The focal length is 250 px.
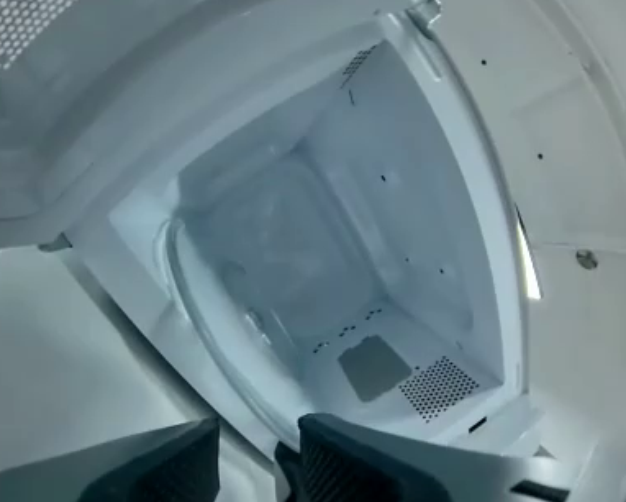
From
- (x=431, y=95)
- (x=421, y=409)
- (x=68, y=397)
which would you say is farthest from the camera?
(x=421, y=409)

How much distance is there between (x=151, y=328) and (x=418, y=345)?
29.3 centimetres

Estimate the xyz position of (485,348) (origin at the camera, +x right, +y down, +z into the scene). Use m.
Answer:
(0.165, 0.083, 0.203)

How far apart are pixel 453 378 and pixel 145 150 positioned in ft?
1.005

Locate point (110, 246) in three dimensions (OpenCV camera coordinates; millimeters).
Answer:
(-102, -6, 101)

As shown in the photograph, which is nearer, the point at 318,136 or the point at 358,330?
the point at 318,136

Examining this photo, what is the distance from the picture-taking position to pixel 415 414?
20.9 cm

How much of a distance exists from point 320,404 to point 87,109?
33.1 centimetres

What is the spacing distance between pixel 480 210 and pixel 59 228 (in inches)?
8.91

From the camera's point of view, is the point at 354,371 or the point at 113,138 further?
the point at 354,371

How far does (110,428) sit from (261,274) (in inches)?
11.97

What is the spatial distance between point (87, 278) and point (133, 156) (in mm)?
93

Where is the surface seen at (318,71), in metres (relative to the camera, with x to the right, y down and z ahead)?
(0.006, -0.094, 0.121)

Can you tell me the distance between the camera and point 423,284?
1.016 feet

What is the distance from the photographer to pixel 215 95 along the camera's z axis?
90 millimetres

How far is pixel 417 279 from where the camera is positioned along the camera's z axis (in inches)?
12.62

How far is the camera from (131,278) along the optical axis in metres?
0.108

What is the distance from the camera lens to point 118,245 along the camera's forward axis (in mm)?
103

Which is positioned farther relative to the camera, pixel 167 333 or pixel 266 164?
pixel 266 164

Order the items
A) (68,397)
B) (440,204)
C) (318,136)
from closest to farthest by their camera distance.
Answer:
(68,397) → (440,204) → (318,136)

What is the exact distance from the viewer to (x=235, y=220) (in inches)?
13.87

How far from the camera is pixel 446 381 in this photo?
0.736ft

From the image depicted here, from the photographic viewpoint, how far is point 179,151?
10.4 cm
